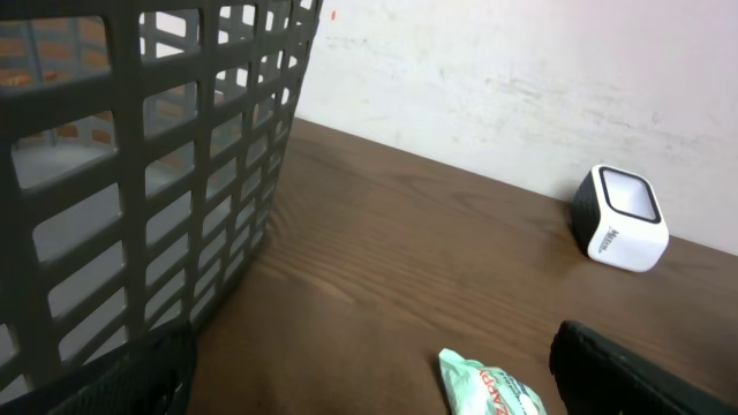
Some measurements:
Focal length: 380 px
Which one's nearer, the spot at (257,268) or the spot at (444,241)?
the spot at (257,268)
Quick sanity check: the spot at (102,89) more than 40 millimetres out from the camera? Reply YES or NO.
YES
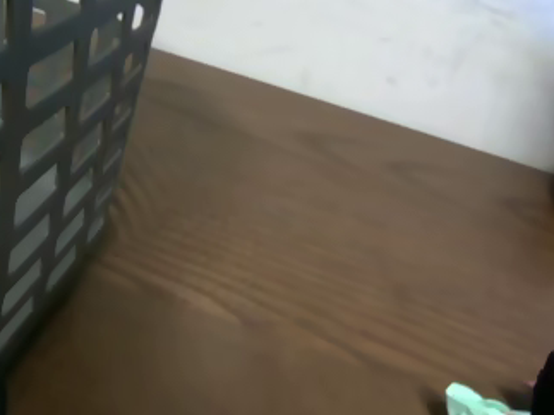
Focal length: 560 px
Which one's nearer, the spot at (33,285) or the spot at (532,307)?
the spot at (33,285)
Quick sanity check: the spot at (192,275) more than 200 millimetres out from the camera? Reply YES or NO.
YES
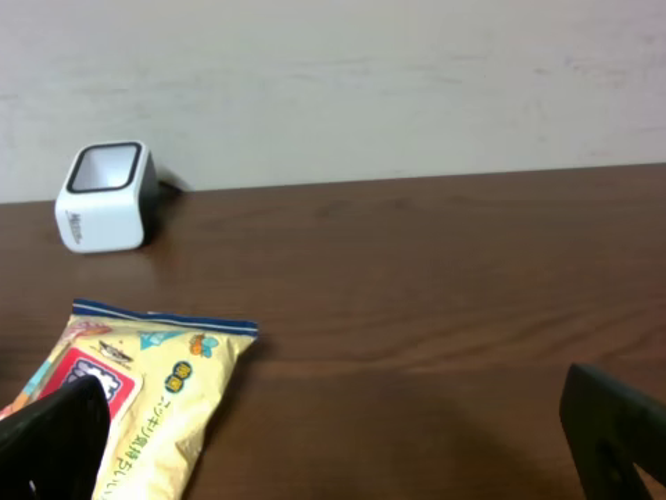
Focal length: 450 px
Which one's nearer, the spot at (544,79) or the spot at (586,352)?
the spot at (586,352)
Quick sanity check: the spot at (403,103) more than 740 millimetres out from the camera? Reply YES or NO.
NO
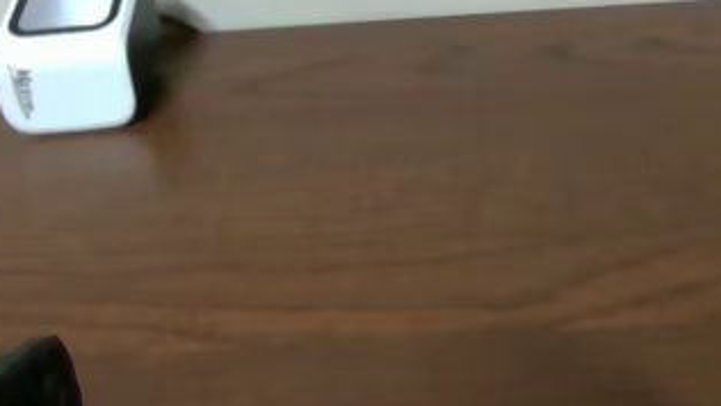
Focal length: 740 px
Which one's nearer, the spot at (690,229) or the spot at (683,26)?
the spot at (690,229)
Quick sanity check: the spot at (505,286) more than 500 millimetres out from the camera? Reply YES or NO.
NO
